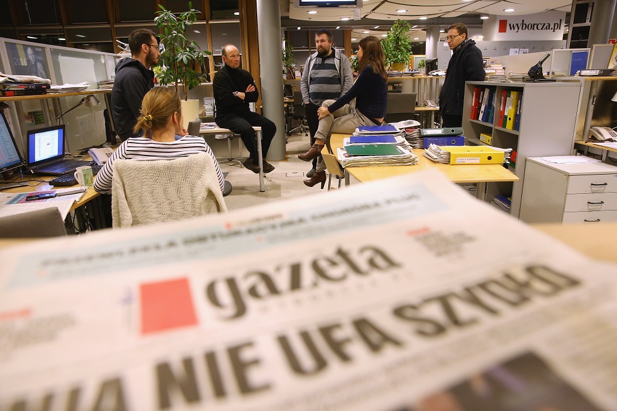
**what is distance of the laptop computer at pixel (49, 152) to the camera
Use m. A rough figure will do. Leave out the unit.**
3.4

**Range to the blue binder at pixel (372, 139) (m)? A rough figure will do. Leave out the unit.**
3.2

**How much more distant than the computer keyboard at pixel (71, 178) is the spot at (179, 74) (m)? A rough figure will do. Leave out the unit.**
2.2

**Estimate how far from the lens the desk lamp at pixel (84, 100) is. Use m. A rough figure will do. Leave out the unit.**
4.1

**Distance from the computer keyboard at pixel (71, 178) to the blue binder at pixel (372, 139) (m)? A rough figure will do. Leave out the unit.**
1.8

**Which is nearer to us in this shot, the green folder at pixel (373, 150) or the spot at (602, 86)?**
green folder at pixel (373, 150)

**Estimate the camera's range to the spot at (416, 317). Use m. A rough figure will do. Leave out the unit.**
1.0

